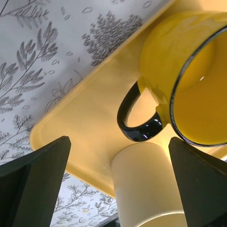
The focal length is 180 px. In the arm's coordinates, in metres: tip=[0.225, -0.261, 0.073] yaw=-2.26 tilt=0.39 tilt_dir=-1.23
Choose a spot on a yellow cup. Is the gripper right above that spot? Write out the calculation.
Yellow cup: at (208, 80)
Spot straight below the gripper: (108, 105)
Offset right in the picture ≈ 0.098 m
Offset up in the picture ≈ 0.029 m
Picture right, in the arm's axes = (cos(yaw), sin(yaw)) = (cos(-2.26), sin(-2.26)) = (-0.636, -0.772)
Picture up, in the arm's axes = (-sin(yaw), cos(yaw)) = (0.772, -0.636)
Move = offset right × picture right + offset up × picture up = 0.098 × (-0.636, -0.772) + 0.029 × (0.772, -0.636) = (-0.040, -0.094) m
Goal = tip + move = (0.225, -0.261) + (-0.040, -0.094) = (0.185, -0.355) m
Distance to move = √((-0.040)² + (-0.094)²) = 0.102 m
Lined up (within 0.02 m)? 0.102 ≥ 0.02, so no
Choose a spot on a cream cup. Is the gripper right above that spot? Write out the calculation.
Cream cup: at (146, 184)
Spot straight below the gripper: (108, 105)
Offset right in the picture ≈ 0.028 m
Offset up in the picture ≈ -0.064 m
Picture right, in the arm's axes = (cos(yaw), sin(yaw)) = (cos(-2.26), sin(-2.26)) = (-0.636, -0.772)
Picture up, in the arm's axes = (-sin(yaw), cos(yaw)) = (0.772, -0.636)
Move = offset right × picture right + offset up × picture up = 0.028 × (-0.636, -0.772) + (-0.064) × (0.772, -0.636) = (-0.067, 0.019) m
Goal = tip + move = (0.225, -0.261) + (-0.067, 0.019) = (0.158, -0.242) m
Distance to move = √((-0.067)² + 0.019²) = 0.070 m
Lined up (within 0.02 m)? 0.070 ≥ 0.02, so no
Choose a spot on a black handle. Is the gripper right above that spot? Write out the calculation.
Black handle: at (138, 117)
Spot straight below the gripper: (108, 105)
Offset right in the picture ≈ 0.035 m
Offset up in the picture ≈ -0.020 m
Picture right, in the arm's axes = (cos(yaw), sin(yaw)) = (cos(-2.26), sin(-2.26)) = (-0.636, -0.772)
Picture up, in the arm's axes = (-sin(yaw), cos(yaw)) = (0.772, -0.636)
Move = offset right × picture right + offset up × picture up = 0.035 × (-0.636, -0.772) + (-0.020) × (0.772, -0.636) = (-0.038, -0.014) m
Goal = tip + move = (0.225, -0.261) + (-0.038, -0.014) = (0.187, -0.275) m
Distance to move = √((-0.038)² + (-0.014)²) = 0.040 m
Lined up (within 0.02 m)? 0.040 ≥ 0.02, so no
